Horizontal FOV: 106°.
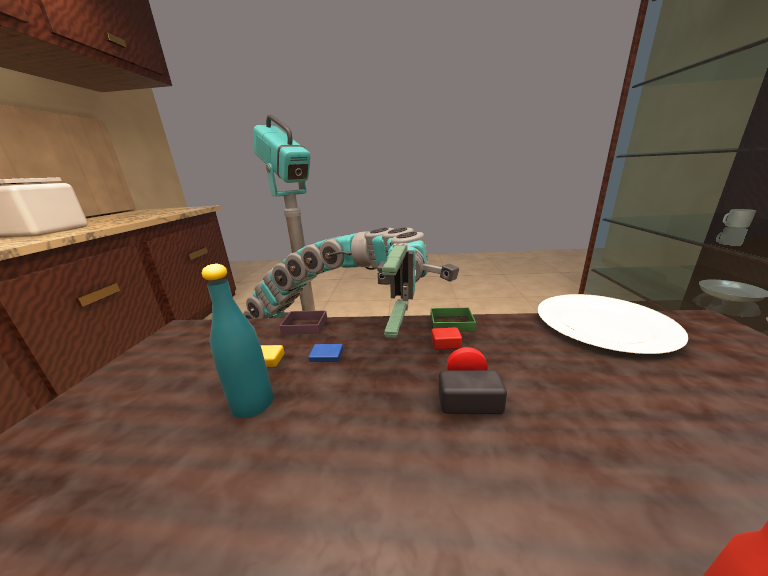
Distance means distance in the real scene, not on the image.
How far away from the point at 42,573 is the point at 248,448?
0.691 feet

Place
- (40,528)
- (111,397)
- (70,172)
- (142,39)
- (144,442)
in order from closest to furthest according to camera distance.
(40,528)
(144,442)
(111,397)
(142,39)
(70,172)

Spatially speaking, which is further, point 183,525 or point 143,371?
point 143,371

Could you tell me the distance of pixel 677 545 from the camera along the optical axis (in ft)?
0.975

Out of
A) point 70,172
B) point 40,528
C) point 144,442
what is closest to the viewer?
point 40,528

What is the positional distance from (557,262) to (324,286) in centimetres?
271.3

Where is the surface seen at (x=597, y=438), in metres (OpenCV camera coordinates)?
(0.304, 0.214, 0.415)

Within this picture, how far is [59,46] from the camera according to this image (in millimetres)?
1596

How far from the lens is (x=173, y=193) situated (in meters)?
3.300

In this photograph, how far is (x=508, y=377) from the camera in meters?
0.542

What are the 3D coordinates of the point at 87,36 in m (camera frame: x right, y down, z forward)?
(-1.745, -1.480, 1.715)

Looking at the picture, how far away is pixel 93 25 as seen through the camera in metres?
1.750

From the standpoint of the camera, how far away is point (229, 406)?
0.487 m

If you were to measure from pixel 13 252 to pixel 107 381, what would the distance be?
4.332 feet

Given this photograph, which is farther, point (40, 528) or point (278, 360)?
point (278, 360)

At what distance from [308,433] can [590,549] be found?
36.4cm

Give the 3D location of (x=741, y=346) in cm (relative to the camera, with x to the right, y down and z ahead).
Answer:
(72.2, 11.8, 58.9)

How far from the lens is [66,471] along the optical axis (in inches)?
16.27

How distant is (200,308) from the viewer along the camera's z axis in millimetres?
2454

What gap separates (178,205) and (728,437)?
427.5 cm

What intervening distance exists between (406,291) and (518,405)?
0.262m

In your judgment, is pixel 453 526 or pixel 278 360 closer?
pixel 453 526

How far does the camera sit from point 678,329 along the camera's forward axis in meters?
0.627
